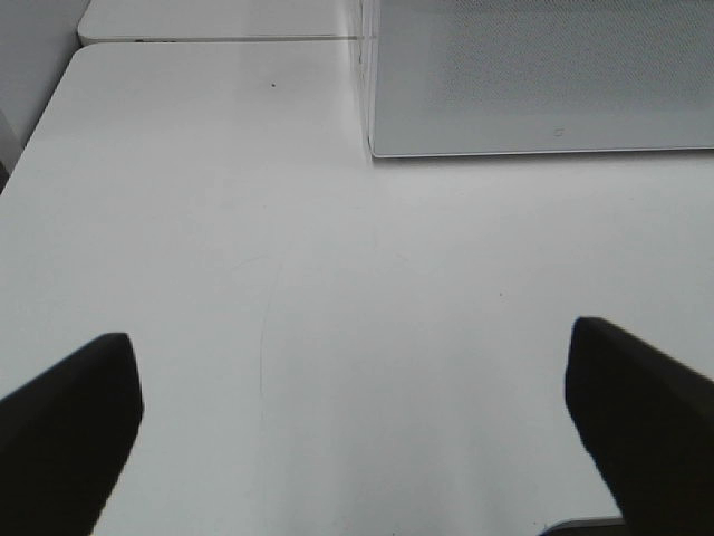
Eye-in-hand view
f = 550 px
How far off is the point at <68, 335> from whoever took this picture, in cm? 41.1 cm
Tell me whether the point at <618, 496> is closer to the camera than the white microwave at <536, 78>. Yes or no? yes
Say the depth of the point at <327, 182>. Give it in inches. 20.6 in
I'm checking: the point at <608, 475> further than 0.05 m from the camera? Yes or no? yes
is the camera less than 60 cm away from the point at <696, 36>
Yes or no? yes
